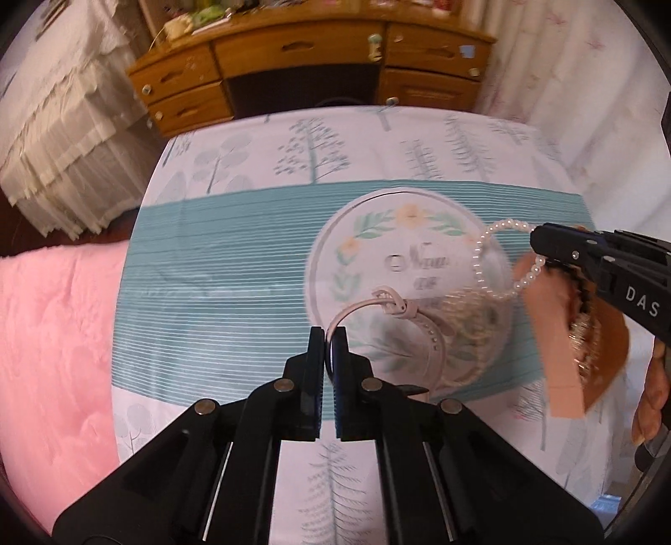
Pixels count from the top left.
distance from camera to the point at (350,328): 8.2 inches.
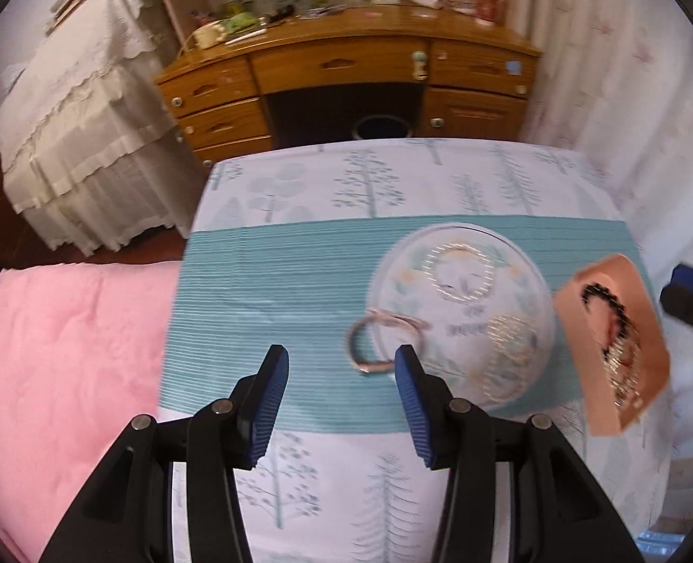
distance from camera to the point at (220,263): 12.7 inches.
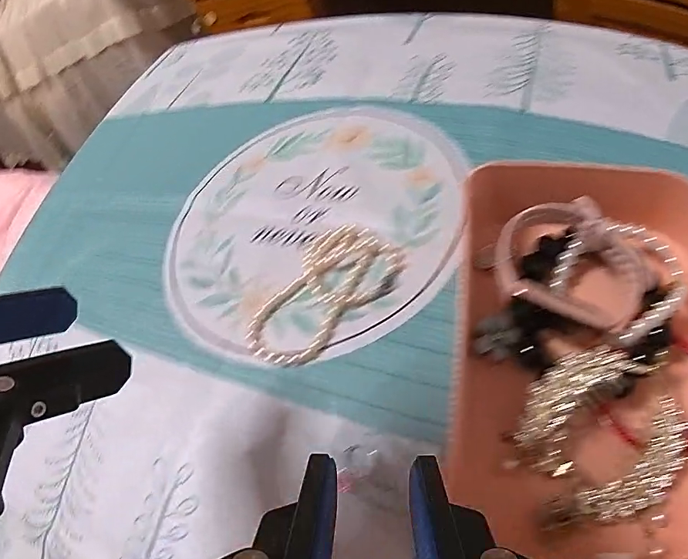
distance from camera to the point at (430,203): 10.7 inches.
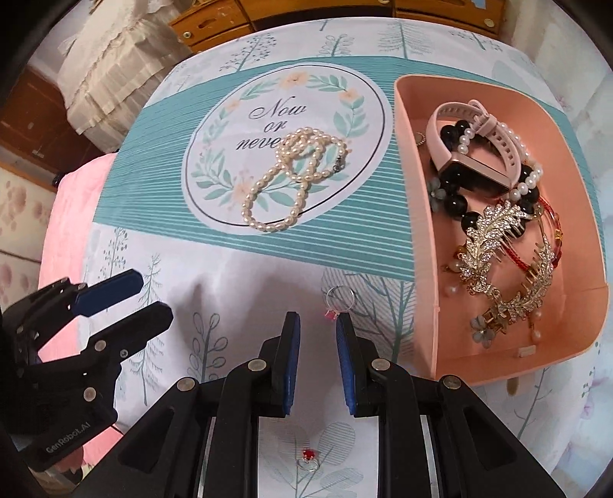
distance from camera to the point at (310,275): 5.8 inches.
